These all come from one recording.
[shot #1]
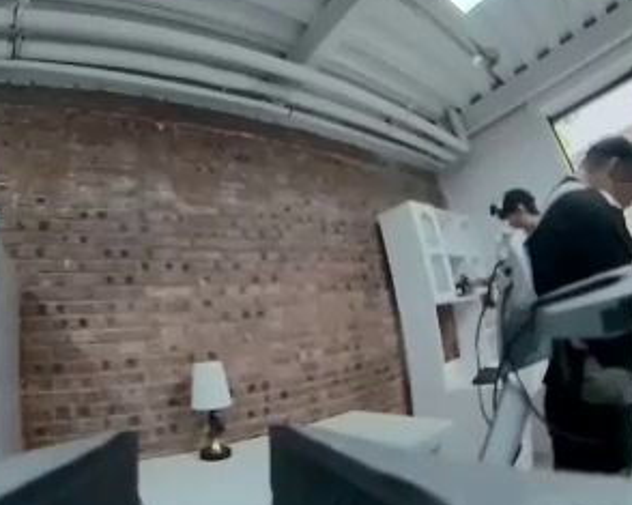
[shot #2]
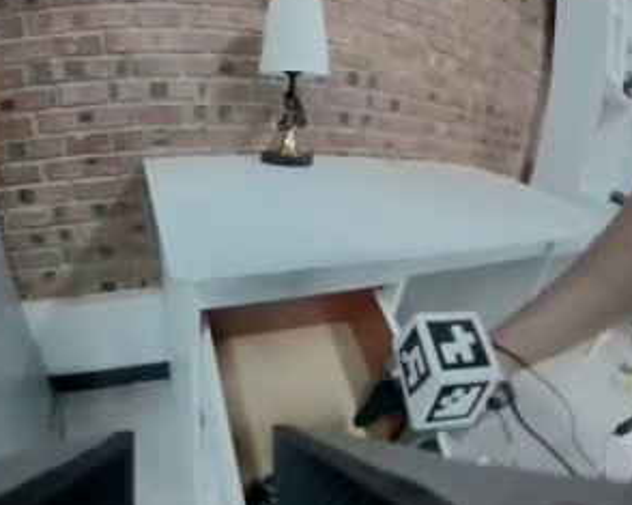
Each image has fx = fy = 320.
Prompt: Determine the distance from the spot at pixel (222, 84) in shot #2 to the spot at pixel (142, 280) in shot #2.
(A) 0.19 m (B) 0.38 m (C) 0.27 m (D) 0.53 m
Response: D

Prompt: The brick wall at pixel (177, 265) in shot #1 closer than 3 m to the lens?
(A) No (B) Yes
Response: B

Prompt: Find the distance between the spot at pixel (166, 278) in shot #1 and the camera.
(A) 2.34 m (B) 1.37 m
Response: B

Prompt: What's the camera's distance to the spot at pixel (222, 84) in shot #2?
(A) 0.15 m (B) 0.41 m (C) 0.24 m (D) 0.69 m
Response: D

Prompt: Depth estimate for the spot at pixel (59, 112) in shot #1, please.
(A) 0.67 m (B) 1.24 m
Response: B

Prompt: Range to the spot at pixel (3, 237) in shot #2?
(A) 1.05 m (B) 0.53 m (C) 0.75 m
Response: B

